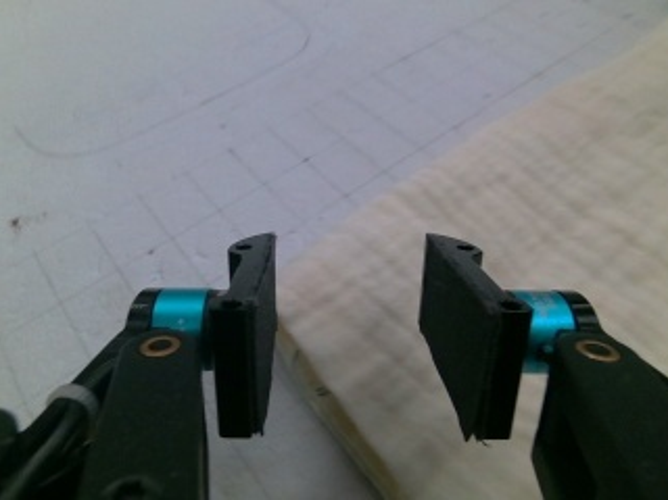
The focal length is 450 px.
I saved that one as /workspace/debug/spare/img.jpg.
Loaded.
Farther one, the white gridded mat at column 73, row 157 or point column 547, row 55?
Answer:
Point column 547, row 55 is more distant.
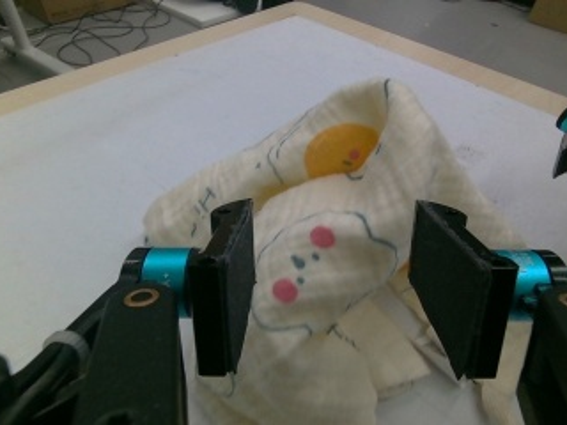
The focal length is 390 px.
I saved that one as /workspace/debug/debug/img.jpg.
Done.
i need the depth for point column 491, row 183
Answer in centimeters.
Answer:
The camera is 28.9 centimetres from point column 491, row 183.
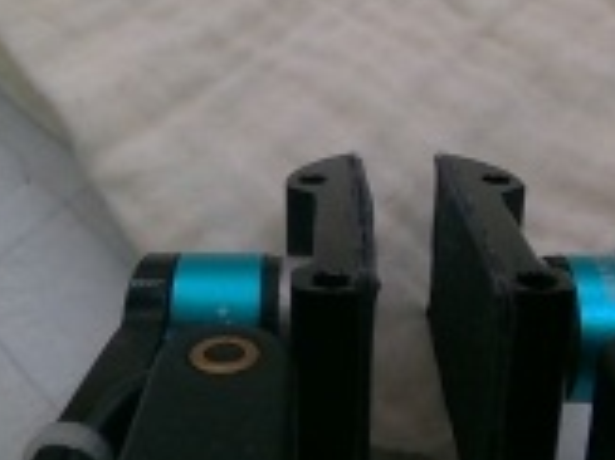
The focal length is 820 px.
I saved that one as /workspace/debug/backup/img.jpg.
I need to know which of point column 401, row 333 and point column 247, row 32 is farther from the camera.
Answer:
Looks like point column 247, row 32.
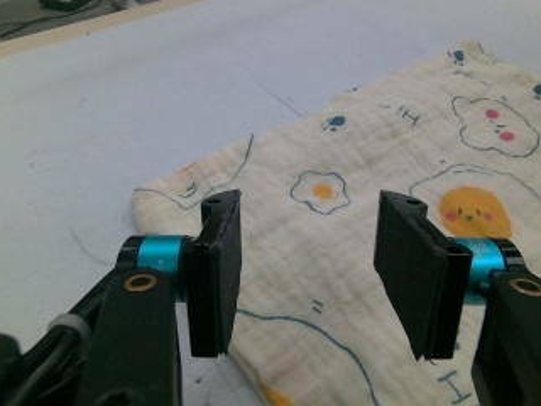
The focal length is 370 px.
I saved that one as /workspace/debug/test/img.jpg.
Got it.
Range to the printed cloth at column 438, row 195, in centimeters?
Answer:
Maybe 19.2 centimetres.
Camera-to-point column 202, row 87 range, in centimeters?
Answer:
About 25.4 centimetres.
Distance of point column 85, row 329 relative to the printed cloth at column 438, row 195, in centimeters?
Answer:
Close to 17.7 centimetres.
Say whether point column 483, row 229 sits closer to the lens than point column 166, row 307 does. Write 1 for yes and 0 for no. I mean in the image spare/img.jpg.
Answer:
0
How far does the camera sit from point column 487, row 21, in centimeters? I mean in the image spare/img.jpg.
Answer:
I'd estimate 24.2 centimetres.
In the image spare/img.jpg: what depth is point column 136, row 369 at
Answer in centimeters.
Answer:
Approximately 6.2 centimetres.
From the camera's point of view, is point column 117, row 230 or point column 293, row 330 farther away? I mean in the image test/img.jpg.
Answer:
Point column 117, row 230 sits farther back.
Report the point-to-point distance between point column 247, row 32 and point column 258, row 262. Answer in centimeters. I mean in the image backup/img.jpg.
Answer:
roughly 6.6 centimetres
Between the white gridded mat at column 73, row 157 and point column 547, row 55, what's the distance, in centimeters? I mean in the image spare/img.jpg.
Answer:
It comes to 22.1 centimetres.
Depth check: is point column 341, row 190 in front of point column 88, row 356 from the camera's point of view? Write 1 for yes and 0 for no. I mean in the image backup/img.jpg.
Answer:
1
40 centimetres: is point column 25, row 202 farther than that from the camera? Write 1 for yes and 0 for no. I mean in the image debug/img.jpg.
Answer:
0
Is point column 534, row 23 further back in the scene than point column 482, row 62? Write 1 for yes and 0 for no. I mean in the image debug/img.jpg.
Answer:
1
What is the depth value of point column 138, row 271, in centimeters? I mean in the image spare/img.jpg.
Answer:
Depth: 14.5 centimetres.
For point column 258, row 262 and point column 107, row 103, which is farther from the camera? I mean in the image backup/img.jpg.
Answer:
I think point column 107, row 103.
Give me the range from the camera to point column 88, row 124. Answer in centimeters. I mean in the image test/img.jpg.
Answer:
22.6 centimetres.
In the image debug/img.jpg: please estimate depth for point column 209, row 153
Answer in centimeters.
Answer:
Maybe 29.3 centimetres.
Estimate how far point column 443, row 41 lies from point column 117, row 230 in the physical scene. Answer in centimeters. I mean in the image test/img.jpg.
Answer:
roughly 29.1 centimetres
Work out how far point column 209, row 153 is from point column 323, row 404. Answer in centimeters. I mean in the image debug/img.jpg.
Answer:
I'd say 21.4 centimetres.
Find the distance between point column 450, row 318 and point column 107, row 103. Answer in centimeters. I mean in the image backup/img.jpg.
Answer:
Around 6.4 centimetres.
